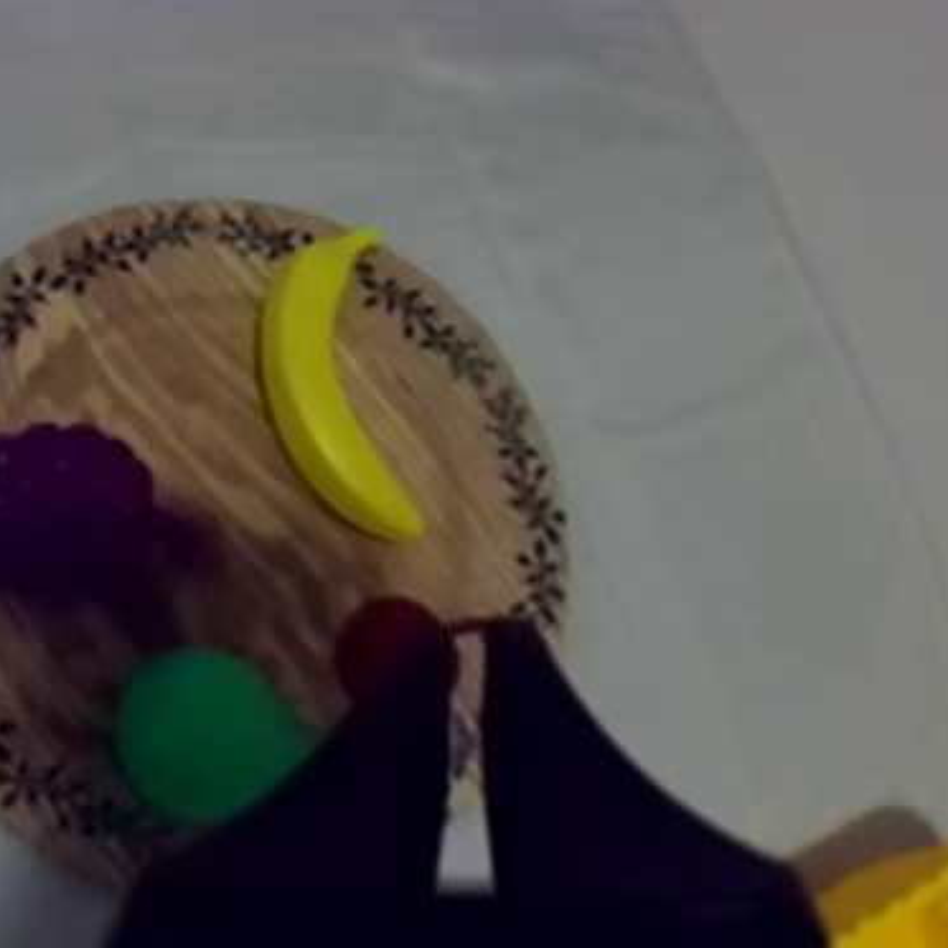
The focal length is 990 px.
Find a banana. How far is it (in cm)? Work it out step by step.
Location: (324, 387)
Edges: (311, 244), (352, 523)
Apparent span = √((352 − 311)² + (523 − 244)²) = 282 px
Real span ≈ 12.5 cm
Distance = focal length × real span ÷ apparent span = 990 × 12.5 ÷ 282 = 43.9 cm
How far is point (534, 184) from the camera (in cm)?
52.0
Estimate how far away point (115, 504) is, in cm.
34.8
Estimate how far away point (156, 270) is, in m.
0.419
